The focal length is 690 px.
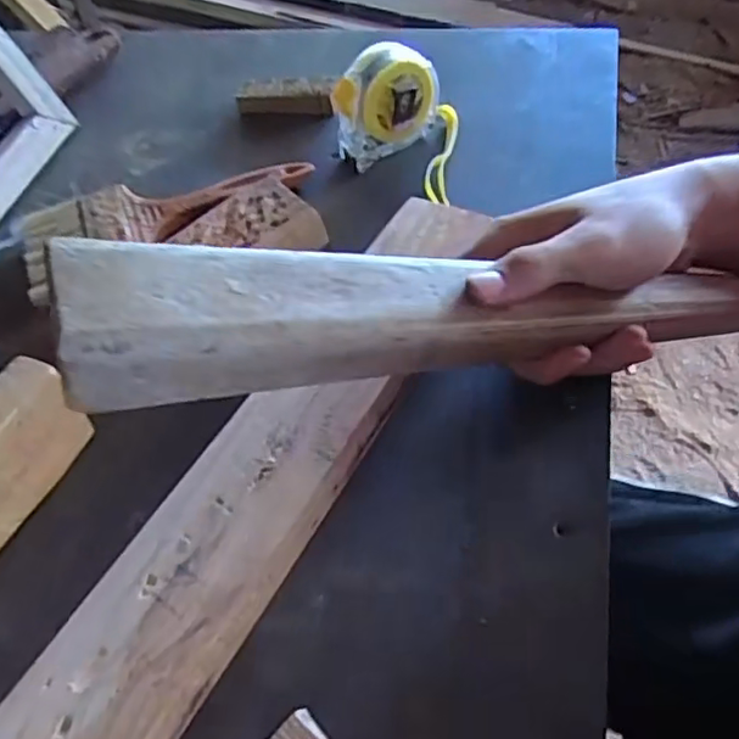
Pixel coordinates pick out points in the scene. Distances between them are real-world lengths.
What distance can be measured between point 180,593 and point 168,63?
51.7 centimetres

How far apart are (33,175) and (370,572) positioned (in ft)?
1.30

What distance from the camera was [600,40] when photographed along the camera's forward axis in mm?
529

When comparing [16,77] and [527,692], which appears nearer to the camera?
[527,692]

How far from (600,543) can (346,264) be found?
6.27 inches

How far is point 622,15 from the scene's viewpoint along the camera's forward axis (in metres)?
1.93

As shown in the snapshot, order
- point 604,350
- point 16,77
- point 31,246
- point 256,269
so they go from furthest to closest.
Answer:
point 16,77 → point 31,246 → point 604,350 → point 256,269

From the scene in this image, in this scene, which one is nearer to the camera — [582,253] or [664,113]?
[582,253]

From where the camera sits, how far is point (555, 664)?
0.866 ft

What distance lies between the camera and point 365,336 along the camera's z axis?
26.1cm

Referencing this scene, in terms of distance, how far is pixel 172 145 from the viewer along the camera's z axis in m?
0.53

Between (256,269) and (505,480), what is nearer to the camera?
(256,269)

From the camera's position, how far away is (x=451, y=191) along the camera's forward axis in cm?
47.0

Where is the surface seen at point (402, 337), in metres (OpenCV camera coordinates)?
(0.014, -0.012, 0.269)

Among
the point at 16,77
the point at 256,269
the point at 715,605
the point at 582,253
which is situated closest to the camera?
the point at 256,269

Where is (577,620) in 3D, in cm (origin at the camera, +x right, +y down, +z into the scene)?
(8.4, 10.1, 27.1)

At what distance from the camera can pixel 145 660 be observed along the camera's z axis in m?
0.27

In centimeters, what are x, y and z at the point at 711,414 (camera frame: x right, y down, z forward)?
(58.3, 7.7, 113.6)

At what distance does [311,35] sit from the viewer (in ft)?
1.98

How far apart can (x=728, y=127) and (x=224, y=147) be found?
146.4 centimetres

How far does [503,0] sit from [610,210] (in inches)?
81.00

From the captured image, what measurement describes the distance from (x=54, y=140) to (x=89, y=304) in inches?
14.70

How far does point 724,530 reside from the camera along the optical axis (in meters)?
0.43
